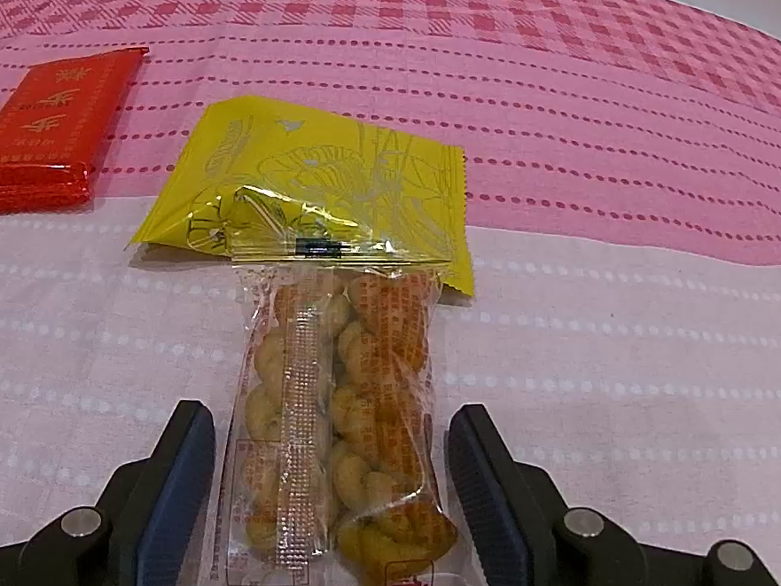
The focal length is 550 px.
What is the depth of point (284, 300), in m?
0.120
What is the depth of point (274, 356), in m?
0.112
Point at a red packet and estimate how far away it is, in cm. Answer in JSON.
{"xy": [33, 159], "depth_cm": 17.1}
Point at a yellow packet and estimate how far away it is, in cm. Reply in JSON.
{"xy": [269, 179], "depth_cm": 15.4}
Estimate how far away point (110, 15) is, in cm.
27.8
